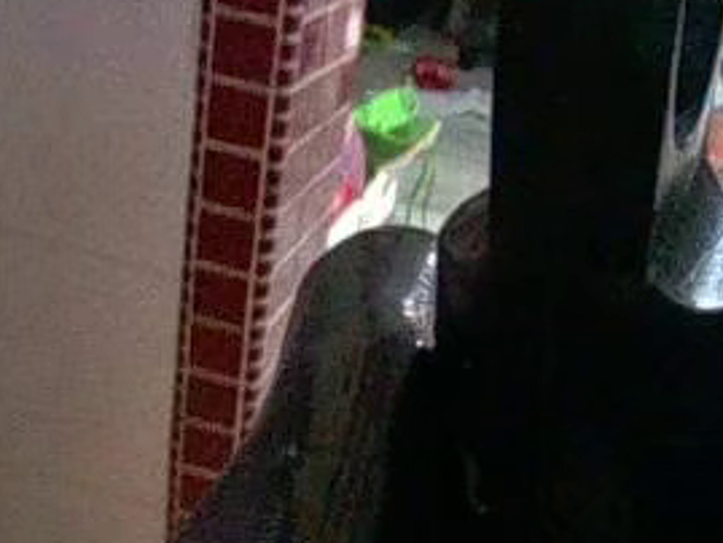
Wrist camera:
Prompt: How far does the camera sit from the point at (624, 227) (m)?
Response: 0.063 m

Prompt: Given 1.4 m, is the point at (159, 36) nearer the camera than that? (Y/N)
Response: Y

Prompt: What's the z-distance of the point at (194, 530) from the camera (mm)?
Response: 69 mm

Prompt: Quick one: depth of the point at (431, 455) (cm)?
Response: 7.3 cm

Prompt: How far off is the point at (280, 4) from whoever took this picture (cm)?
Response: 77.9 cm

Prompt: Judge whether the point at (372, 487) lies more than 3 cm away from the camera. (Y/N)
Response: Y

